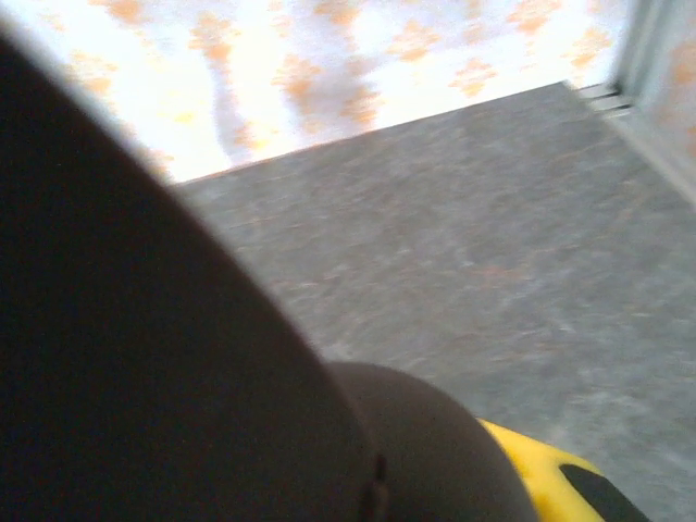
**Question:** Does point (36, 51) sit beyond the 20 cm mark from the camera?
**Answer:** Yep.

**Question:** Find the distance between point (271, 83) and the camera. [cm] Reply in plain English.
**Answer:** Its depth is about 49.9 cm.

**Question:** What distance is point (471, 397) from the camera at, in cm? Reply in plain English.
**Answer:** Maybe 32.5 cm.

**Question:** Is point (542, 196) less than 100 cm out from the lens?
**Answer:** Yep.

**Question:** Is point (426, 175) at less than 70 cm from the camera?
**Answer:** Yep.

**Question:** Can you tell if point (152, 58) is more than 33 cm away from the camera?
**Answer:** Yep.

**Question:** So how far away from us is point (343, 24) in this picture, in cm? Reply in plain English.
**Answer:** Roughly 46.2 cm.

